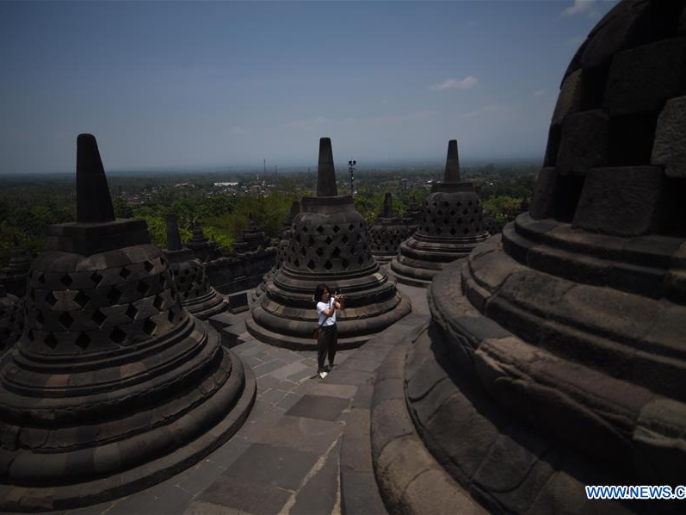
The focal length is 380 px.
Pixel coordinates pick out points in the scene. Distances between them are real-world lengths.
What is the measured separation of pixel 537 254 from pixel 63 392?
469cm

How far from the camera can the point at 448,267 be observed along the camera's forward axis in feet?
14.4

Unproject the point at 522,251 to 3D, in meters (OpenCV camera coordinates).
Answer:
(1.30, -0.05, 2.81)

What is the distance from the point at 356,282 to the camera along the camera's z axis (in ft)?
26.1

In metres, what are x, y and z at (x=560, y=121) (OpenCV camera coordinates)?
(1.67, -1.04, 2.98)

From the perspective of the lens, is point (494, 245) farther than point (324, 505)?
Yes

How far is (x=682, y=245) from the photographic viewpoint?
6.45ft

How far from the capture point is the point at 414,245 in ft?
41.0

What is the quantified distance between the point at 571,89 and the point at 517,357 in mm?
2085

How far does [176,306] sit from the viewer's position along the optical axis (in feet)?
16.6

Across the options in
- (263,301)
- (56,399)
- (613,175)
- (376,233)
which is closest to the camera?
(613,175)

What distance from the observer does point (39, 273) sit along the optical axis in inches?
170

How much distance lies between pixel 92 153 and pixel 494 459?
520cm

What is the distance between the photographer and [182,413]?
436 cm

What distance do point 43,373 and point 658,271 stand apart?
18.0 feet

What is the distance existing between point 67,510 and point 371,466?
9.91 ft

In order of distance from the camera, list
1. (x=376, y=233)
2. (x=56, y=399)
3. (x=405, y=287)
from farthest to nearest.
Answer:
1. (x=376, y=233)
2. (x=405, y=287)
3. (x=56, y=399)

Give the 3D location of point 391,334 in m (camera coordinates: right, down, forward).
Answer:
(0.79, 1.27, 6.35)

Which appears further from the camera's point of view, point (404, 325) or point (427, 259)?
point (427, 259)

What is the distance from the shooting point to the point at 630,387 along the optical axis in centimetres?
174

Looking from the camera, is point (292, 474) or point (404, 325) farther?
point (404, 325)

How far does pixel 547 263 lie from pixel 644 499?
4.23 feet

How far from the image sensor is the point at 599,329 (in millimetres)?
1941
